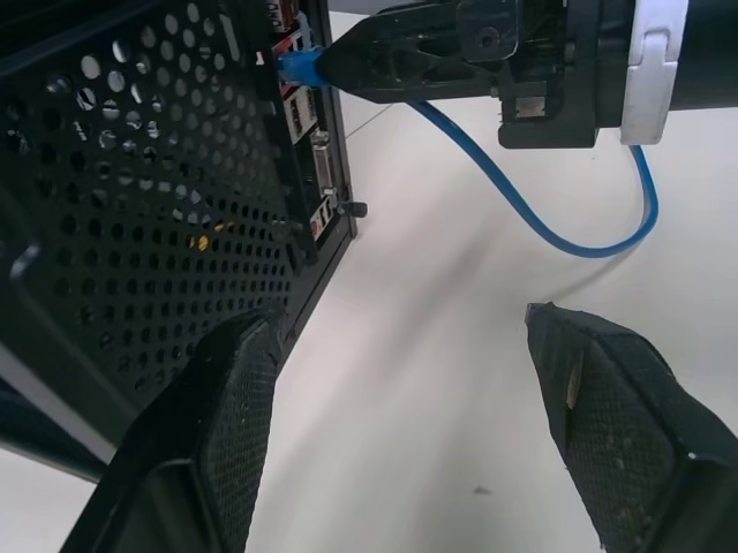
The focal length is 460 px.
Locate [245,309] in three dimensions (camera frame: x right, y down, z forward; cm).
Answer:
(-5.1, 1.3, 18.6)

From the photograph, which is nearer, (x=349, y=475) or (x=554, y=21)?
(x=554, y=21)

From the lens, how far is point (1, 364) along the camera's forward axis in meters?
0.102

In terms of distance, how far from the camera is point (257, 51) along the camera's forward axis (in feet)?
0.538

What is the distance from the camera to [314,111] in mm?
214

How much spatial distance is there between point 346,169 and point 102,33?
16.0cm

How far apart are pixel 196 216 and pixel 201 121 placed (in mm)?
30

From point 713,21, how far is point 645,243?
0.568ft

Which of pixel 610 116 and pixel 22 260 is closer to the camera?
pixel 22 260

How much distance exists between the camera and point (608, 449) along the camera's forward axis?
0.069m

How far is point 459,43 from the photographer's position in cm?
12.6

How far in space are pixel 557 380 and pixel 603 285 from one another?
0.581 feet

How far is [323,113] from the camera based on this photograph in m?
0.221

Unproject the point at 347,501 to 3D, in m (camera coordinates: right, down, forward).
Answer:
(-0.009, 0.088, 0.177)

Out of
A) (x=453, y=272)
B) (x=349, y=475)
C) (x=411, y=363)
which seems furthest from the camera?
(x=453, y=272)

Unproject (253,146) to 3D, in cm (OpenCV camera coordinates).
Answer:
(-4.4, -5.0, 17.3)

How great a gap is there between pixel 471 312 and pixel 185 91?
6.57 inches

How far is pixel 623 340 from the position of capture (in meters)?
0.074

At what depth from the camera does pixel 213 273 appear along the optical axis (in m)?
0.163

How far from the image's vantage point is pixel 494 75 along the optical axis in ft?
0.429

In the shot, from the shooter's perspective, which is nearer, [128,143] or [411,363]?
[128,143]

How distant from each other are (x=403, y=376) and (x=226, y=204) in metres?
0.112

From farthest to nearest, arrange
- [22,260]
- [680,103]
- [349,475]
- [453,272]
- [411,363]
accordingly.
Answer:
[453,272] > [411,363] > [349,475] > [680,103] > [22,260]
